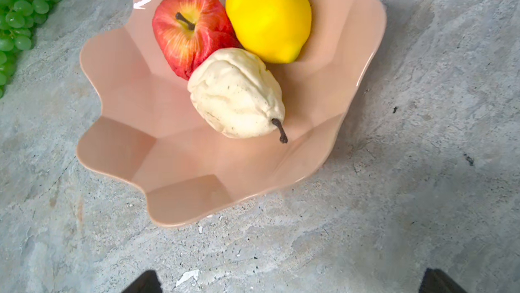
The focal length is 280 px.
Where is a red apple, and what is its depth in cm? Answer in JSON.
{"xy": [193, 29], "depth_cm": 21.8}
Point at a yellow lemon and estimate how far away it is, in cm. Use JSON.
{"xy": [268, 8], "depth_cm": 20.6}
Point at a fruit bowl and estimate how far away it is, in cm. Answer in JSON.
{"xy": [149, 143], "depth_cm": 24.1}
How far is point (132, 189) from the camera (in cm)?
27.3
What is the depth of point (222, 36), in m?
0.227
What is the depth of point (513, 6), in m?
0.221
